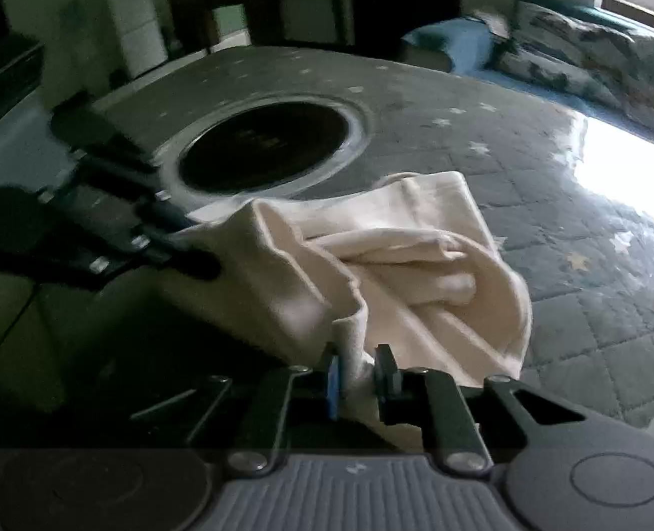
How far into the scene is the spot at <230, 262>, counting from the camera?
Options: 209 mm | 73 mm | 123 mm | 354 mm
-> 209 mm
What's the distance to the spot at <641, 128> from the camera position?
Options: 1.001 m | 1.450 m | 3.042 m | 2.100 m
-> 1.001 m
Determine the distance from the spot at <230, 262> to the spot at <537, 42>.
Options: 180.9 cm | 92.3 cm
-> 180.9 cm
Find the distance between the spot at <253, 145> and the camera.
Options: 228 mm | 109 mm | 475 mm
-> 475 mm
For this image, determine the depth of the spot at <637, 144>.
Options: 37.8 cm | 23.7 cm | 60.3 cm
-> 37.8 cm
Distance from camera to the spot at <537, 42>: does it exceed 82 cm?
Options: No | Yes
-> Yes
